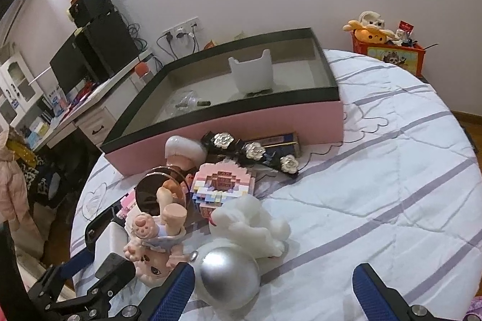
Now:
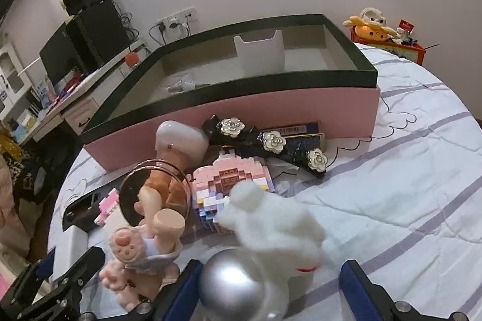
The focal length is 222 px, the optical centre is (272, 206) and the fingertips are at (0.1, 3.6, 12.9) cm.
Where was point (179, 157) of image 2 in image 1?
[184, 162]
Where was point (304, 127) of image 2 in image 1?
[281, 137]
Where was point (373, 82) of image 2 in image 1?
[338, 96]
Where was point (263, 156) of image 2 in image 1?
[249, 162]
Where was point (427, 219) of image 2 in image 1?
[385, 210]
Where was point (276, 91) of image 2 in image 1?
[258, 110]
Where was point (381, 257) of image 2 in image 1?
[337, 240]
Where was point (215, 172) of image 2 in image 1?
[213, 171]
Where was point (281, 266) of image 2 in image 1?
[257, 253]
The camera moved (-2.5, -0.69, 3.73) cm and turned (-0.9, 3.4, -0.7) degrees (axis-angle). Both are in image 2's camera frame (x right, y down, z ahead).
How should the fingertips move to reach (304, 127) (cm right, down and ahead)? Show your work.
Same point in image 1: (281, 137)
Lens distortion: small
Without the rotation = (281, 137) rotated by (0.9, -3.4, 0.7) degrees = (269, 133)
Disparity in x = 269 − 304 = -35 px
Pixels from centre = 269 − 272 = -3 px
Depth = (focal length × move right − pixels from centre × move ahead) ÷ disparity = (222 × (-2.5) − (-3) × 3.73) ÷ (-35) = (-555 − (-11.19)) ÷ (-35) = -543.81 ÷ (-35) = 15.5 cm
Right of the camera ≈ 2.4 cm
Down from the camera ≈ -5.9 cm
Offset = (right, down, depth) − fingertips = (2.4, -5.9, 15.5) − (0.1, 3.6, 12.9) = (2.3, -9.5, 2.6) cm
Would the fingertips close on that exact spot? no
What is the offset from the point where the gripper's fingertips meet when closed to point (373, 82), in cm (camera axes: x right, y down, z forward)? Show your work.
Same point in image 1: (338, 96)
Lens distortion: too large to triangulate
Estimated depth ≈ 12.2 cm
Right of the camera ≈ 6.9 cm
Down from the camera ≈ -8.5 cm
Offset = (right, down, depth) − fingertips = (6.9, -8.5, 12.2) − (0.1, 3.6, 12.9) = (6.8, -12.1, -0.7) cm
Would the fingertips close on that exact spot? no
